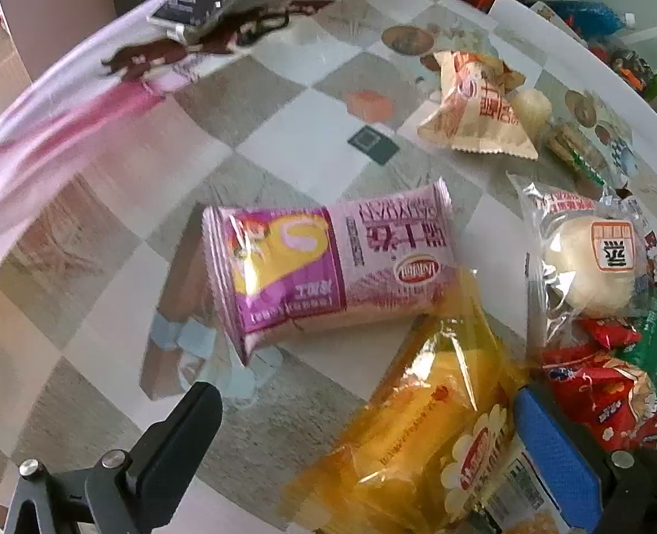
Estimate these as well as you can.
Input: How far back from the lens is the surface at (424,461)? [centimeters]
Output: I'd say 8.3 cm.
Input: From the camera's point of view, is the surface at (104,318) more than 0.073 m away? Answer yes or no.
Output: Yes
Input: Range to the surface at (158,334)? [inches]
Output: About 5.3 in.
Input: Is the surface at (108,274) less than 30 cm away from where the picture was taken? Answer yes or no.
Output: Yes
